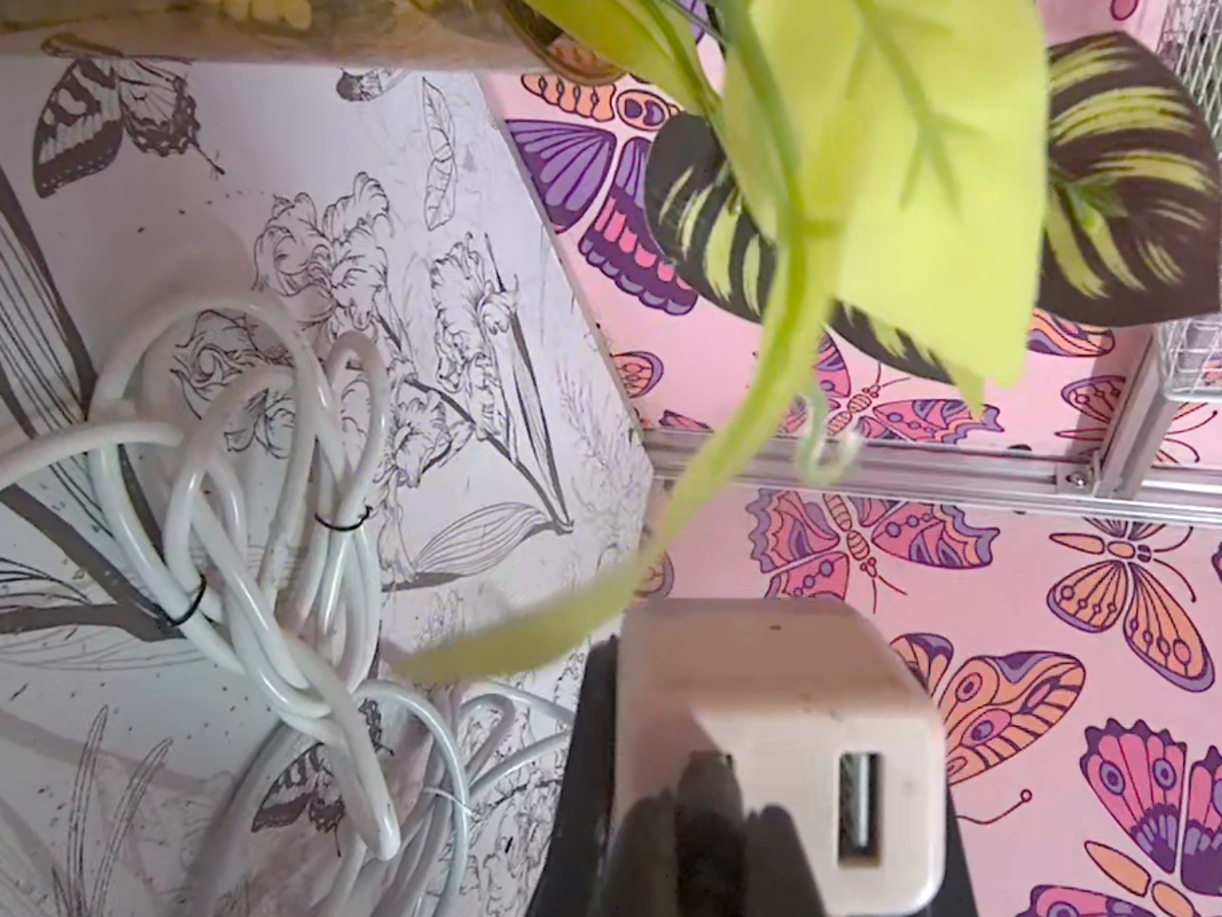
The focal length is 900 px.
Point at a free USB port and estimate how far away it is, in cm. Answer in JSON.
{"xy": [851, 807], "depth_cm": 10.6}
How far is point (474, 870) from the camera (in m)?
0.50
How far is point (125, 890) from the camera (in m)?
0.27
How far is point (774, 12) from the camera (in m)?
0.08
